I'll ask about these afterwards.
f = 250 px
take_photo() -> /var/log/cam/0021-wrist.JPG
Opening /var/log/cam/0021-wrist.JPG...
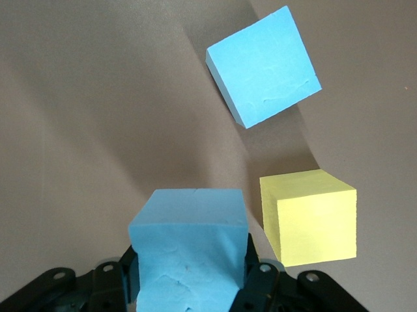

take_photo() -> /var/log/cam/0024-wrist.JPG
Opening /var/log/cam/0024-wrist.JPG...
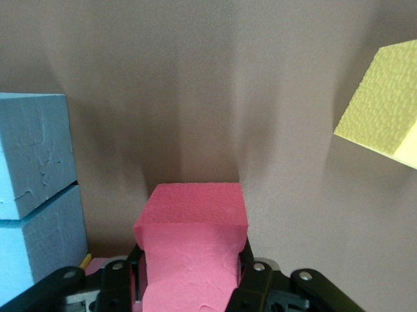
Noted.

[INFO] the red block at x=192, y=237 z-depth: 0.13 metres
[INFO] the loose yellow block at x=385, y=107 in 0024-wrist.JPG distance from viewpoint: 0.13 metres
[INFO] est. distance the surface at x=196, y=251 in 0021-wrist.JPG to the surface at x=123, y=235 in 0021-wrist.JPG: 0.16 metres
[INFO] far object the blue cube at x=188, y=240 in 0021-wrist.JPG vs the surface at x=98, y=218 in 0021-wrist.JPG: the surface at x=98, y=218 in 0021-wrist.JPG
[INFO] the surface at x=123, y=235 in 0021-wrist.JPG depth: 0.26 metres
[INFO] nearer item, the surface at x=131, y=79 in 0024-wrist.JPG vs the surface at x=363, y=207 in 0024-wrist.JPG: the surface at x=131, y=79 in 0024-wrist.JPG
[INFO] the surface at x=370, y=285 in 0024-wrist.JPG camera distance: 0.21 metres
